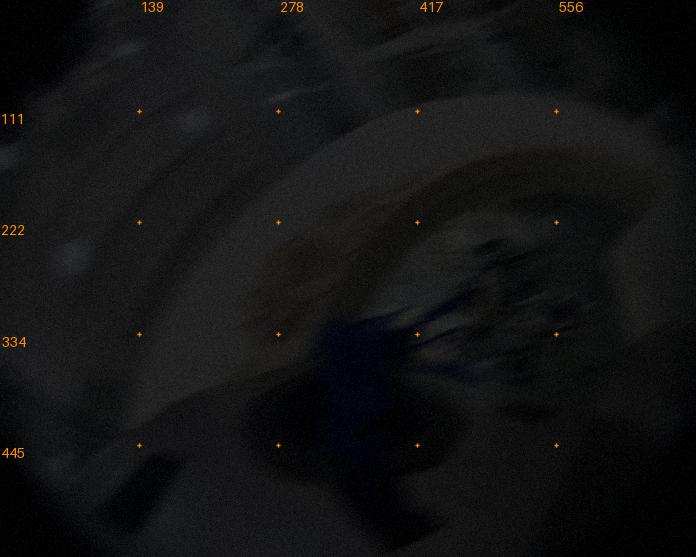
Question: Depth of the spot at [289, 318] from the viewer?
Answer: About 10.5 cm from the camera.

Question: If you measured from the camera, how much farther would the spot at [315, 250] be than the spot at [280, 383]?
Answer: My estimate is 5.4 cm.

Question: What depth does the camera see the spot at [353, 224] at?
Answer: I'd estimate 13.5 cm.

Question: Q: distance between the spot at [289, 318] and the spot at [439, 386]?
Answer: It comes to 9.6 cm.

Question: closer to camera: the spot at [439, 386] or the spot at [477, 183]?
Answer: The spot at [439, 386] is nearer the lens.

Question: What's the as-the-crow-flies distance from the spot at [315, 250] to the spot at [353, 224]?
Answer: I get 3.9 cm.

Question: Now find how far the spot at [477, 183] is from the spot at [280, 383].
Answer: They're about 24.3 cm apart.

